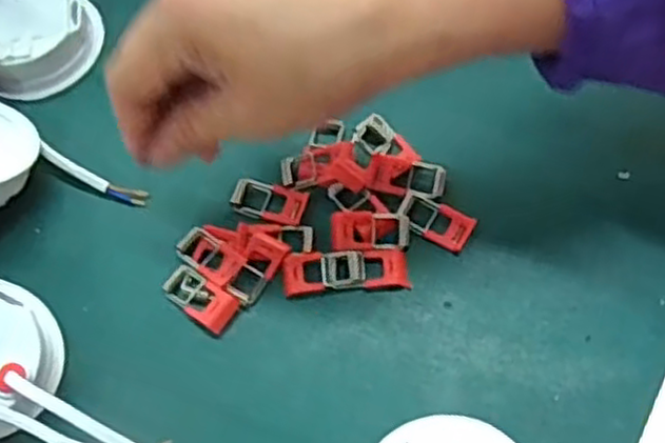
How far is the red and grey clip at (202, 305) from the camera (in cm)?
35.6
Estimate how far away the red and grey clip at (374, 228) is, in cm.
36.3
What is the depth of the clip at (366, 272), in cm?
35.9
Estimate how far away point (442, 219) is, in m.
0.364
